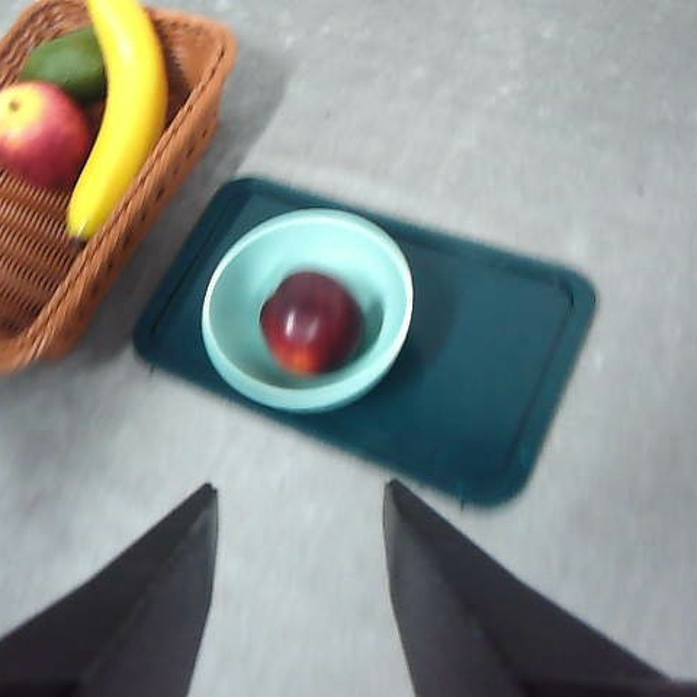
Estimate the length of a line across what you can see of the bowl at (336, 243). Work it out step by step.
Actual size ≈ 12.3 cm
Opposite edges: (282, 408), (332, 209)
Size in the image = √((332 − 282)² + (408 − 209)²) = 205 px
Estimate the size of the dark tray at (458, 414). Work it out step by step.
Actual size ≈ 26.8 cm
Opposite edges: (187, 242), (556, 402)
Size in the image = √((556 − 187)² + (402 − 242)²) = 402 px
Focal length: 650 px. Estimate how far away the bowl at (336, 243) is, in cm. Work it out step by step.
Distance = focal length × actual size / size in the image = 650 × 12.3 / 205 = 39.0 cm
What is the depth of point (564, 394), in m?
0.378
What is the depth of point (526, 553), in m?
0.348
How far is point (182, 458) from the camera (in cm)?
40.9
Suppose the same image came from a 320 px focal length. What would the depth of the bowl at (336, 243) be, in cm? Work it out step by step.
Distance = focal length × actual size / size in the image = 320 × 12.3 / 205 = 19.2 cm
